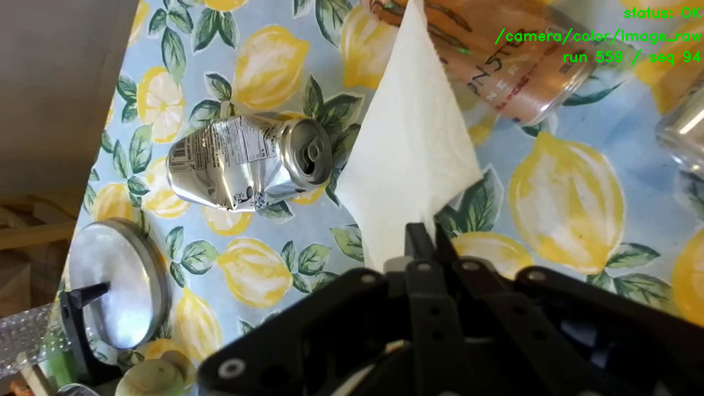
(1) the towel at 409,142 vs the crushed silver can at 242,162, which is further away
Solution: the crushed silver can
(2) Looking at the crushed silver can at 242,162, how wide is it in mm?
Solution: 84 millimetres
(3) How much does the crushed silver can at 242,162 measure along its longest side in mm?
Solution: 151 millimetres
